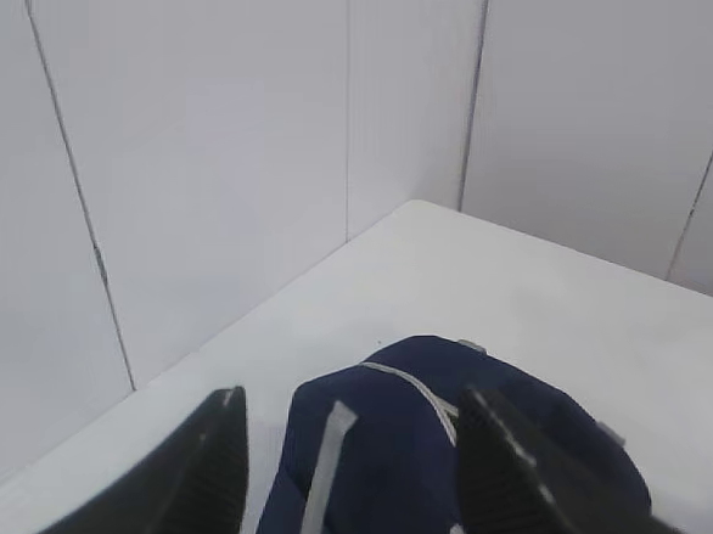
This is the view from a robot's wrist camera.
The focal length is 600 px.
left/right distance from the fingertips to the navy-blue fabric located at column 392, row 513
24 millimeters to the right
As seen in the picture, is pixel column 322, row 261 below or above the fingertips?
above
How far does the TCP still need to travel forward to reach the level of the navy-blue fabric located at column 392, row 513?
roughly 162 millimeters
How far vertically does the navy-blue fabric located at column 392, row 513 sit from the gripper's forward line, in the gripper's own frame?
172 millimeters down
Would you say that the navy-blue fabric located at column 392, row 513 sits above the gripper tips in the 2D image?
no
